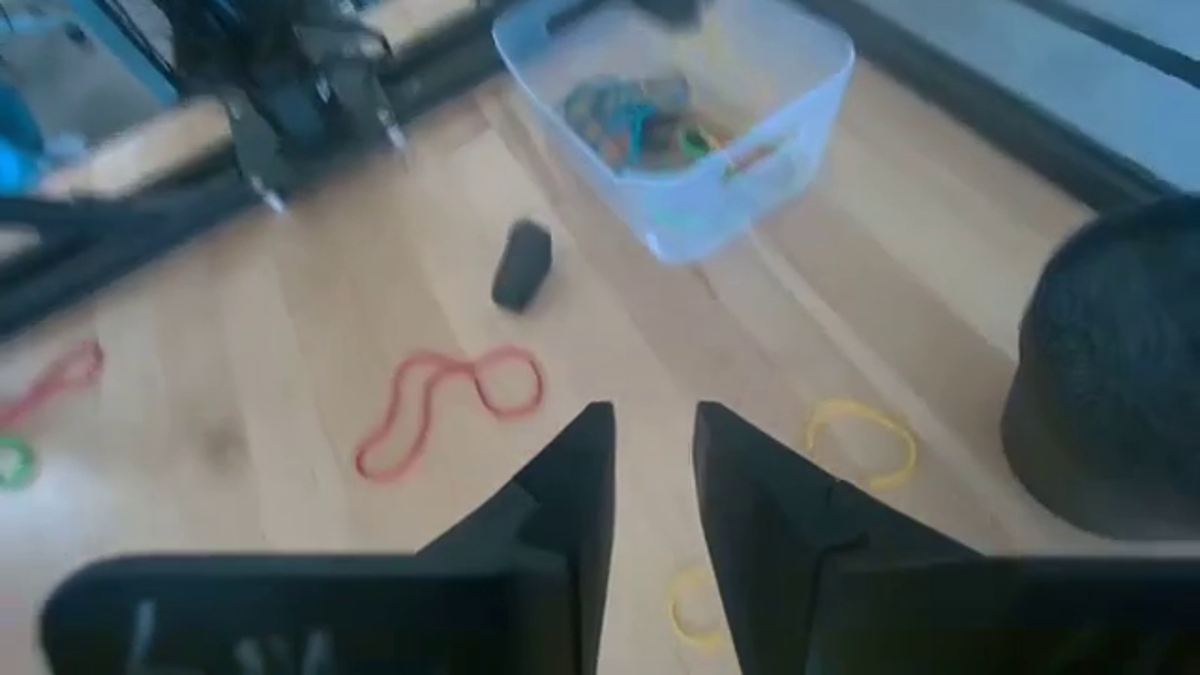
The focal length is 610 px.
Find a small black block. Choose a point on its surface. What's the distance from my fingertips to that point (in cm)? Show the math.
Where the fingertips would meet: at (655, 438), depth ≈ 10.9 cm
Small black block: at (522, 270), depth ≈ 36.9 cm
Ahead = object depth − fingertip depth = 36.9 − 10.9 = 26.0 cm
Right of the fingertips ≈ -5.5 cm
Down from the fingertips ≈ -5.7 cm
Straight-line distance = √(ahead² + right² + down²) = √(26.0² + (-5.5)² + (-5.7)²) = 27.2 cm
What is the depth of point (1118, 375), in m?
0.201
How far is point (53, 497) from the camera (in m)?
0.379
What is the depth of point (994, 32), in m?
0.407
